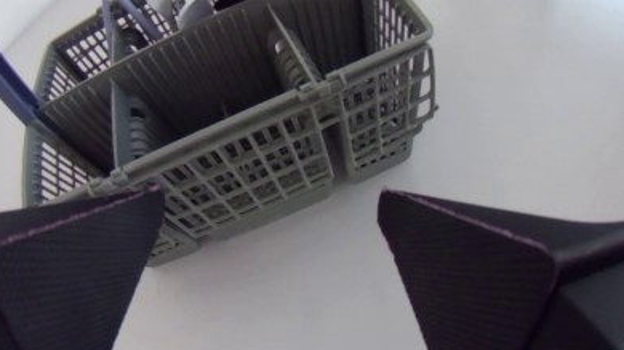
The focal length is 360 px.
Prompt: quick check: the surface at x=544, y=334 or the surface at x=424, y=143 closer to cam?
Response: the surface at x=544, y=334

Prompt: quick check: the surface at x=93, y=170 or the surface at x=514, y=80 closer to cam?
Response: the surface at x=93, y=170

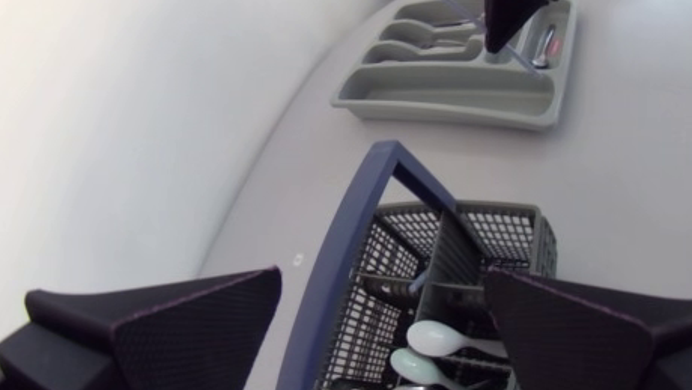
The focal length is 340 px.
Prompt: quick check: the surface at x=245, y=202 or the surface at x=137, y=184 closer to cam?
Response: the surface at x=137, y=184

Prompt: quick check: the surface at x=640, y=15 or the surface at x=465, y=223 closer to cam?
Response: the surface at x=465, y=223

